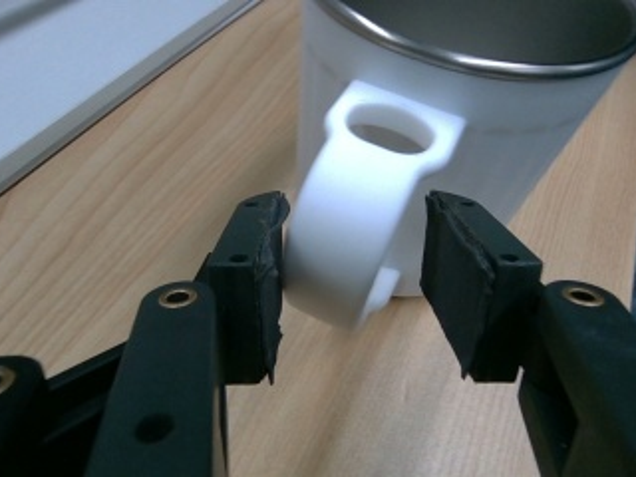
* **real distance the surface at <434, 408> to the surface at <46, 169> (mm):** 187
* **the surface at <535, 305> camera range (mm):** 75
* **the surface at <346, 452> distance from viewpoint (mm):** 134
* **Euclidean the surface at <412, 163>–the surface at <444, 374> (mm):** 93
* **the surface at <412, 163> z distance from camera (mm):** 87
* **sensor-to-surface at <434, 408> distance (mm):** 144
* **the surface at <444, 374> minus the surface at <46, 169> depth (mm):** -40
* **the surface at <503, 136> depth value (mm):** 100
